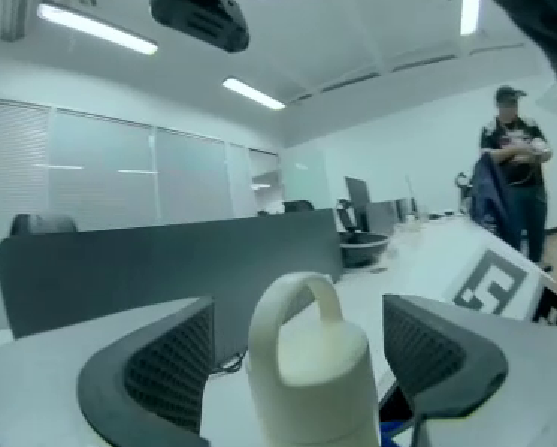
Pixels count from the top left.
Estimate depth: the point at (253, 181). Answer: Close to 378cm.
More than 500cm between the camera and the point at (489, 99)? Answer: No
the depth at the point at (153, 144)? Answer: 245cm from the camera.
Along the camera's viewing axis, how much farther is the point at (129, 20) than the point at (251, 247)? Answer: Roughly 138cm farther from the camera.
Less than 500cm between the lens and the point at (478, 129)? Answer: Yes
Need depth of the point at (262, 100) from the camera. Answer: Around 305cm.
